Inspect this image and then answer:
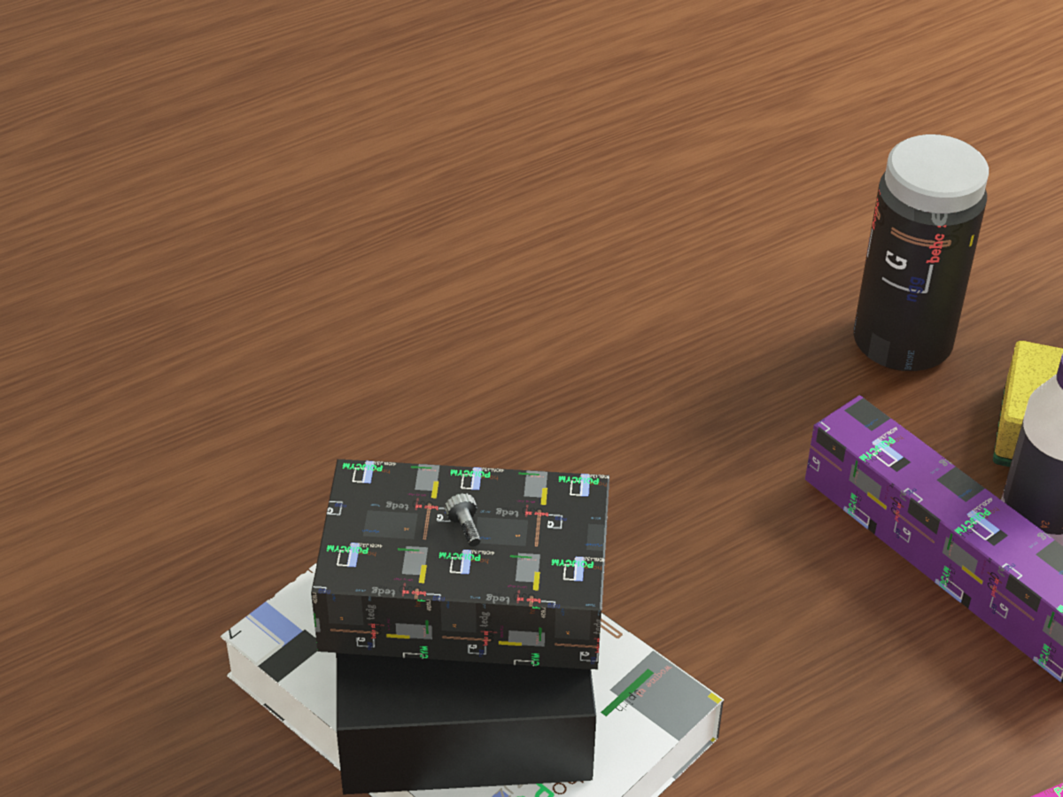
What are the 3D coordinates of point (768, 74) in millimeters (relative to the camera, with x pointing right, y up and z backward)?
(168, 230, -1369)

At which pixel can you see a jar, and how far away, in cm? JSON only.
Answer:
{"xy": [920, 251], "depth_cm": 108.4}

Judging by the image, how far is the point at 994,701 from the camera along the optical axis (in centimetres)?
98.6

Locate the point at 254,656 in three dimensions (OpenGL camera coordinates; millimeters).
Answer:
(-138, -129, -960)

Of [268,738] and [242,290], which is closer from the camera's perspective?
[268,738]

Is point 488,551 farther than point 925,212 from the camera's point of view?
No

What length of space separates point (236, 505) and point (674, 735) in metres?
0.294

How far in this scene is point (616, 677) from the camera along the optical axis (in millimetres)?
954

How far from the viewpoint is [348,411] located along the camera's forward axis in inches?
44.41

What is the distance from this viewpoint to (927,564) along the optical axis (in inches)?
40.86

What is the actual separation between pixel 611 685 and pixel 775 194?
444mm

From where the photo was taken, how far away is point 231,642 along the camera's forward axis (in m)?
0.966

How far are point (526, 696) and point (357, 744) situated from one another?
3.14 inches

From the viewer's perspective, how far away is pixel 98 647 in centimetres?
100.4

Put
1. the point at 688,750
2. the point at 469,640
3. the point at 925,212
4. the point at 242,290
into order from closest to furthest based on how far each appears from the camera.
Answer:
1. the point at 469,640
2. the point at 688,750
3. the point at 925,212
4. the point at 242,290

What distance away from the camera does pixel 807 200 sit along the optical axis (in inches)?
50.00

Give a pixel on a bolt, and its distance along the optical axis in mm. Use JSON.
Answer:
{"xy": [463, 515], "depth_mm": 883}

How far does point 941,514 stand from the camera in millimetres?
1015

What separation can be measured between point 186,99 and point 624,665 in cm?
58.7
